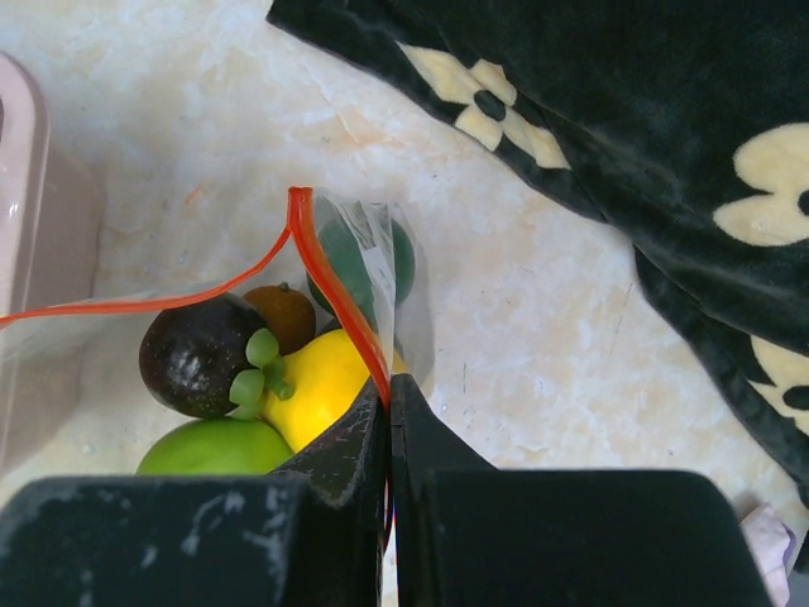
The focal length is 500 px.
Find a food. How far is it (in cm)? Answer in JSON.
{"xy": [225, 445], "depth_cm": 23.2}
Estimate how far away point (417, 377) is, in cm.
38.2
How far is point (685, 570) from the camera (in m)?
0.030
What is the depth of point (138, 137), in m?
0.341
